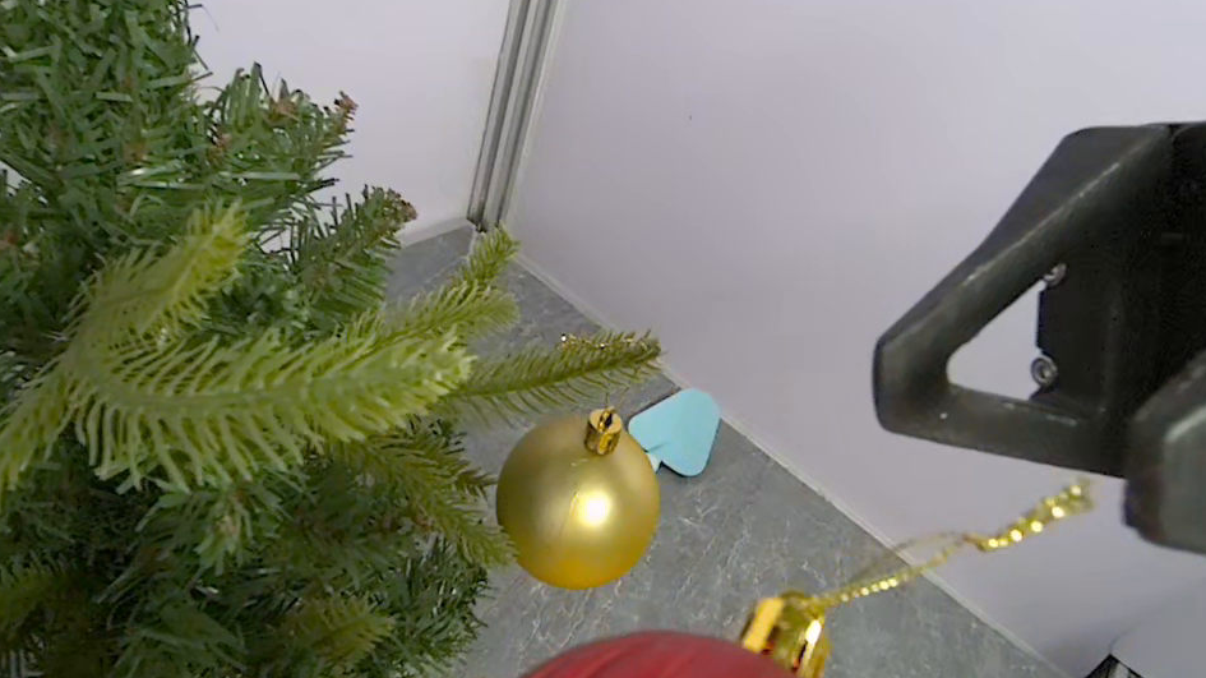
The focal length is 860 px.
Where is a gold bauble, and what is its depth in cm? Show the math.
Position in the image: (574, 490)
Edges: (509, 537), (650, 464)
Size in pixels = sqrt((650 - 509)^2 + (537 - 464)^2) = 159 px
True size ≈ 5.3 cm
Distance = focal length * true size / size in pixels = 860 * 5.3 / 159 = 28.7 cm
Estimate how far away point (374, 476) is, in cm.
27.6
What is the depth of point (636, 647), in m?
0.087
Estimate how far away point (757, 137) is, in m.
0.738
